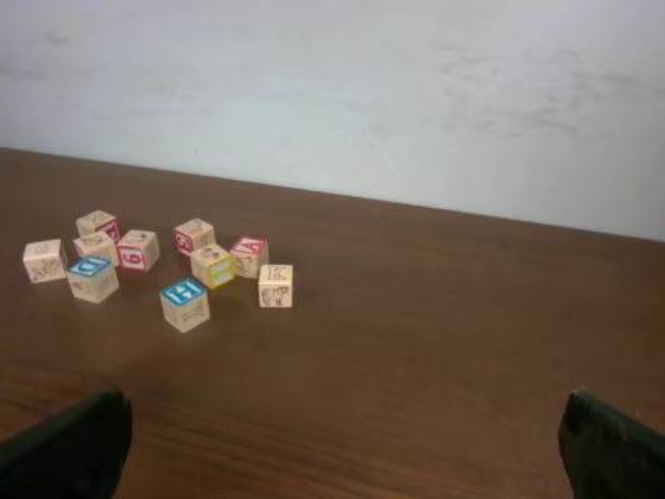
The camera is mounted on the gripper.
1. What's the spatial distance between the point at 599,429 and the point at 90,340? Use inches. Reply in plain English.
Measured in 3D, the distance from the point at 599,429 to the point at 90,340 is 15.9 in.
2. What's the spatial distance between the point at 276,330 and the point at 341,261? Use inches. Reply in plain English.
Measured in 3D, the distance from the point at 276,330 to the point at 341,261 is 5.1 in.
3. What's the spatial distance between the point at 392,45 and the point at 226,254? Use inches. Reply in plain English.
Measured in 3D, the distance from the point at 392,45 to the point at 226,254 is 12.4 in.
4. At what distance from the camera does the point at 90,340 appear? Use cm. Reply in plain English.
The depth of the point at 90,340 is 39.0 cm.
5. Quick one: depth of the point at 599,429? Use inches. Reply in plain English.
The point at 599,429 has a depth from the camera of 3.1 in.
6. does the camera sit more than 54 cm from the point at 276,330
no
